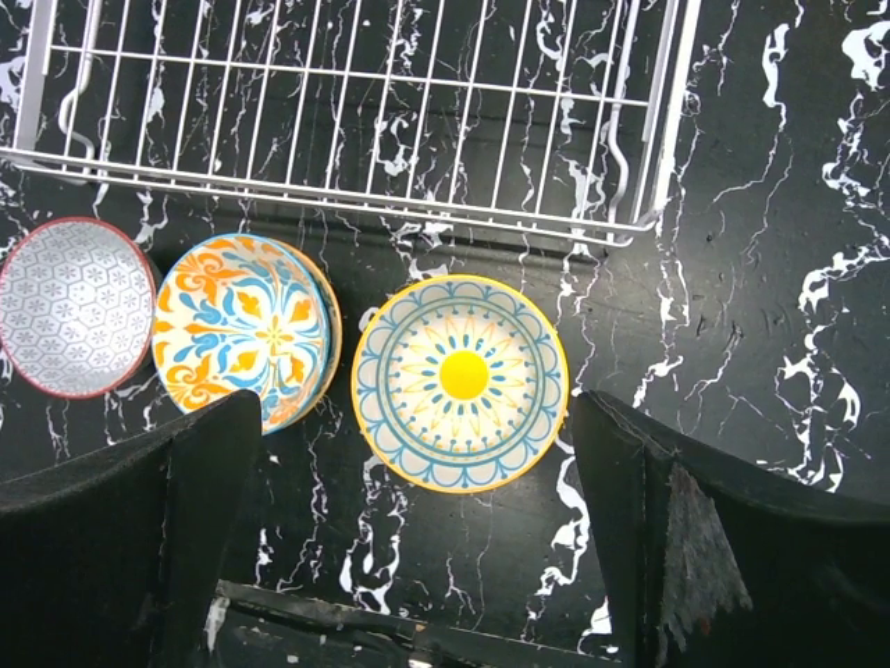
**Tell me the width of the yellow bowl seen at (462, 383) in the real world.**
4.8 inches.

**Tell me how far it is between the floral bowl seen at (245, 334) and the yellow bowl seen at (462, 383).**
6.0 inches.

